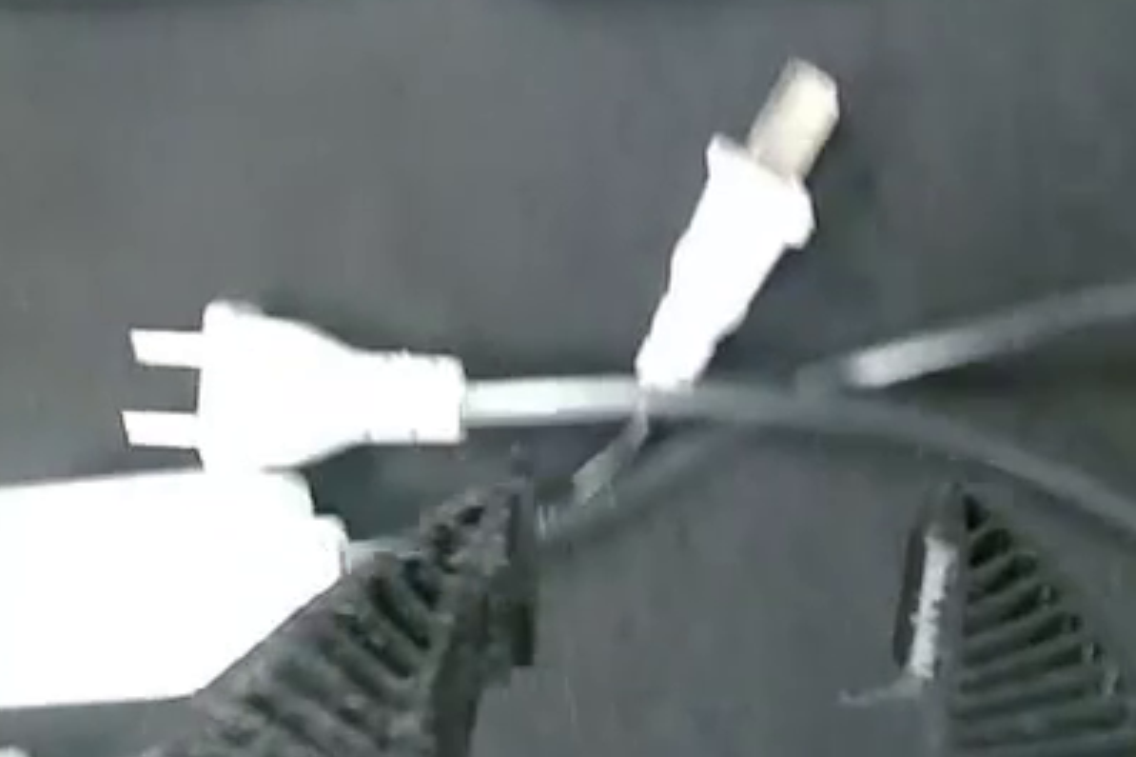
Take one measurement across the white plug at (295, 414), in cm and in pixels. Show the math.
Physical span ≈ 2.2 cm
Endpoints: (295, 324), (295, 467)
Span in the image = 467 − 324 = 143 px
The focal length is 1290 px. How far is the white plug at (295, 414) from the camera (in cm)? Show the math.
Depth = focal length × physical span ÷ span in the image = 1290 × 2.2 ÷ 143 = 19.8 cm
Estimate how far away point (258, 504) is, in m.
0.189
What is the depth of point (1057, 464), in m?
0.195
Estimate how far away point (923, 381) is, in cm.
19.7
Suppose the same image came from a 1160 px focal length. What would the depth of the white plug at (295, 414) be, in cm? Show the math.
Depth = focal length × physical span ÷ span in the image = 1160 × 2.2 ÷ 143 = 17.8 cm
